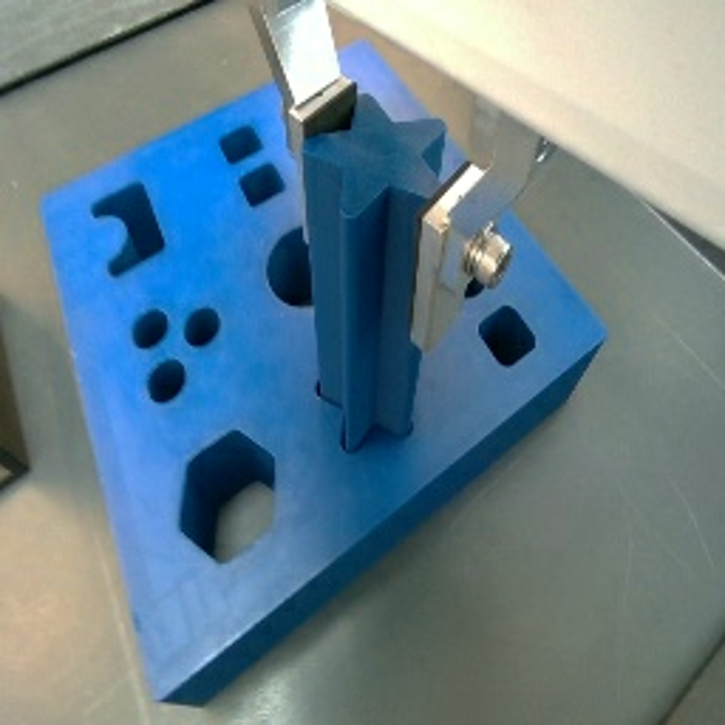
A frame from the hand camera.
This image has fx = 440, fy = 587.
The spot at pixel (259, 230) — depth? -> 25.1 cm
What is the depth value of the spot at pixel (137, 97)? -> 38.5 cm
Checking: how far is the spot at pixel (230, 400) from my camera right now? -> 20.9 cm
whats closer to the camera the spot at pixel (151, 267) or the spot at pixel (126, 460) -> The spot at pixel (126, 460)
